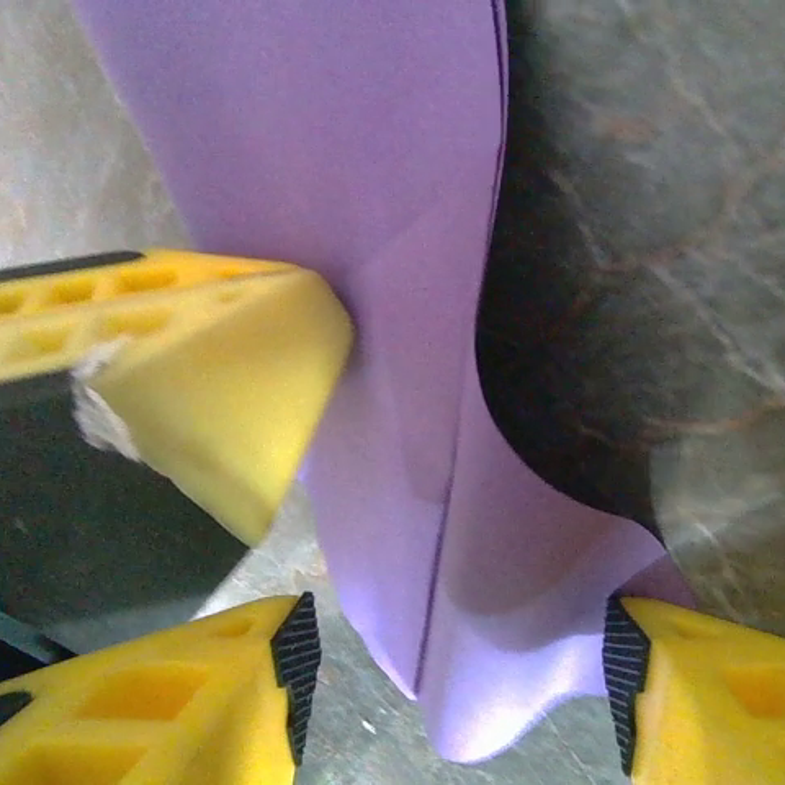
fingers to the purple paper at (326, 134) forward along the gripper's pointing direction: 0.032 metres
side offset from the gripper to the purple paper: left by 0.020 metres
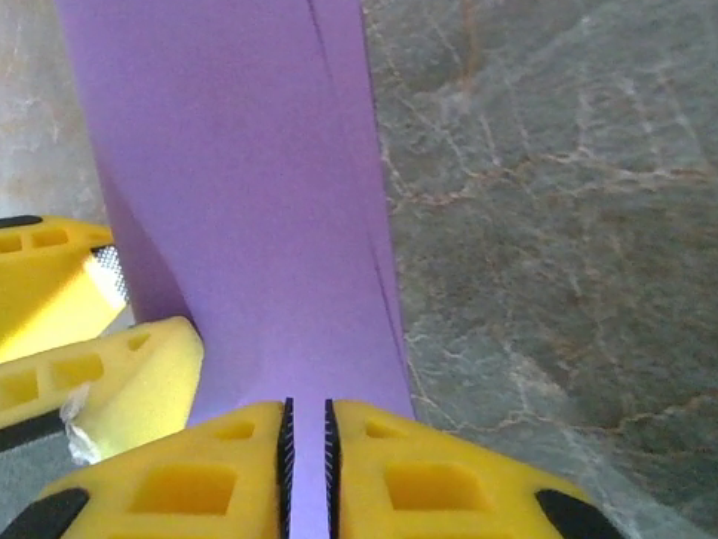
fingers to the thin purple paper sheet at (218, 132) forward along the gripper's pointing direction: 0.061 metres
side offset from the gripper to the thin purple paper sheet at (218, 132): left by 0.021 metres
